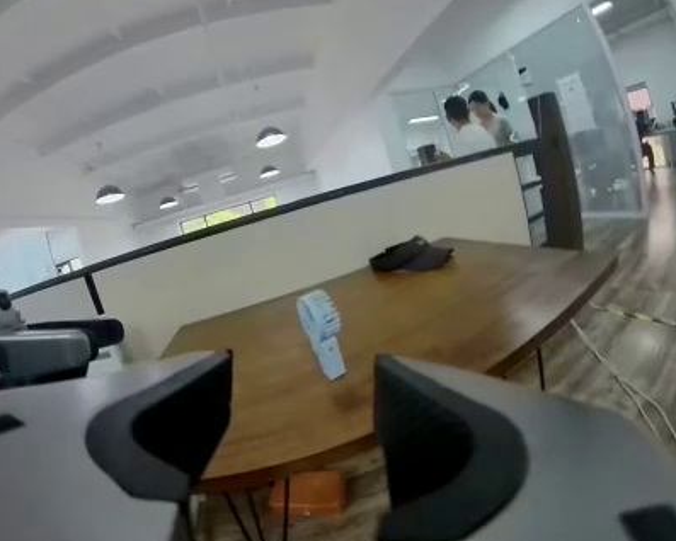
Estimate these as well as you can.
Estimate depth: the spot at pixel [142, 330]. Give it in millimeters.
About 720mm

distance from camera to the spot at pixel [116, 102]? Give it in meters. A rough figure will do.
About 2.48m

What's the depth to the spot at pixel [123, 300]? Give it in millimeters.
About 684mm

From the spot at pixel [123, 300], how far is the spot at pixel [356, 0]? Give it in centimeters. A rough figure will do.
About 357cm

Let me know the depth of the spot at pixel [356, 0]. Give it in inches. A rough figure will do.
About 78in

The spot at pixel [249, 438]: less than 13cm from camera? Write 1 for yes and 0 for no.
0

